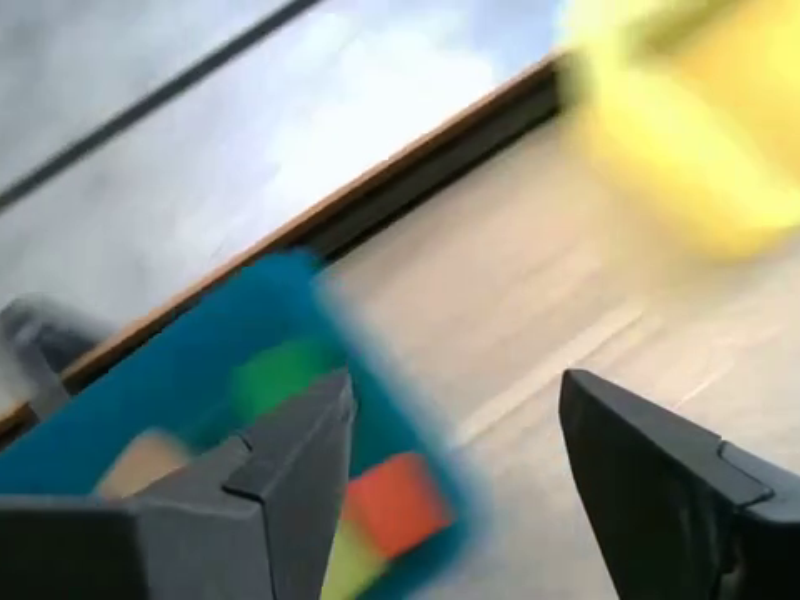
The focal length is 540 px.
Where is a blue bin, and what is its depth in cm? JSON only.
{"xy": [164, 390], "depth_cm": 22.2}
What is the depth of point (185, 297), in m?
0.26
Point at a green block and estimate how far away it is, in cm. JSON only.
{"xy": [357, 564], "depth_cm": 18.9}
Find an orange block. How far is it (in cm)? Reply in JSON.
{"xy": [394, 502], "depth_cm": 19.1}
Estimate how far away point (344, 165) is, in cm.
135.3
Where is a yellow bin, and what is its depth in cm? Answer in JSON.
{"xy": [749, 122], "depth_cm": 25.3}
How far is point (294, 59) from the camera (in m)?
1.51
